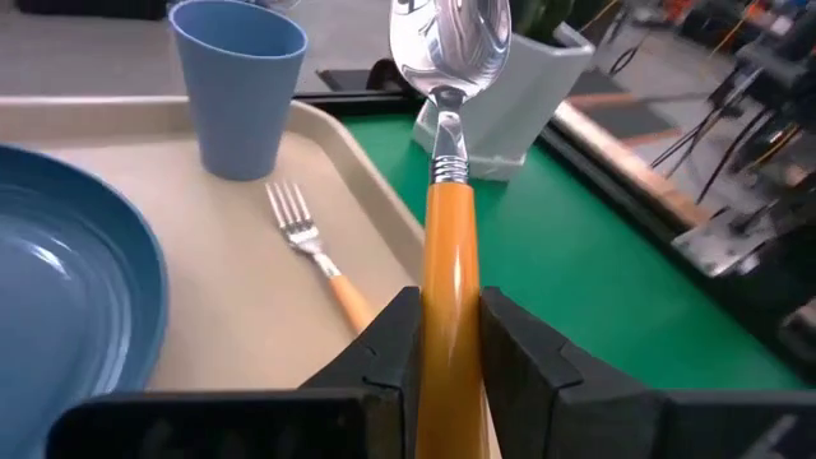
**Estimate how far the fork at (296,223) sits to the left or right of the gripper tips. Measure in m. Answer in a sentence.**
Lining my fingers up with the fork at (296,223) takes a sideways move of 0.097 m to the left.

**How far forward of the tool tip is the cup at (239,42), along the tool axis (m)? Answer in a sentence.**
Ignoring sideways offset, the cup at (239,42) is ahead of the fingertips along the gripper's pointing direction by 0.235 m.

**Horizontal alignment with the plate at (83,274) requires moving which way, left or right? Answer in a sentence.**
The plate at (83,274) lies to the gripper's left.

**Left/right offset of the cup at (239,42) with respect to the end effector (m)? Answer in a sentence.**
The horizontal offset in the image from the tool tip to the cup at (239,42) is 0.139 m to the left.

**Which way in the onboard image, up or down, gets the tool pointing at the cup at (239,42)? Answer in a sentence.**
In the camera picture, the jaws need to travel toward the cup at (239,42) by going up.

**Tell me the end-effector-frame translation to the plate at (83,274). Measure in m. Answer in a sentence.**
In the end effector's own frame, reaching the plate at (83,274) takes a move of 0.192 m to the left, 0.043 m down and 0.107 m forward.

